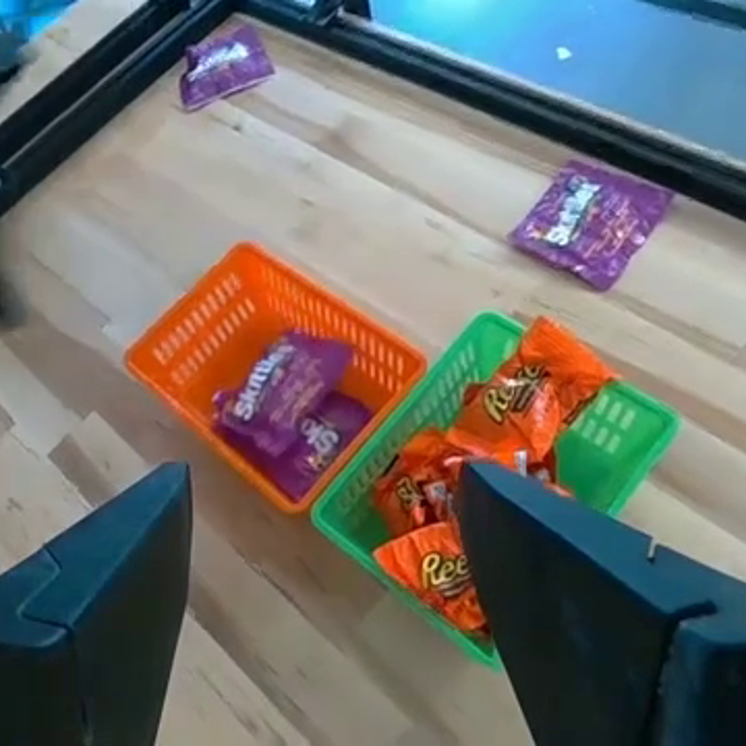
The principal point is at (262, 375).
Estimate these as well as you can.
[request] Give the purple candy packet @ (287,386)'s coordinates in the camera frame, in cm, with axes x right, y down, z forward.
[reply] [0.6, 0.6, 40.7]
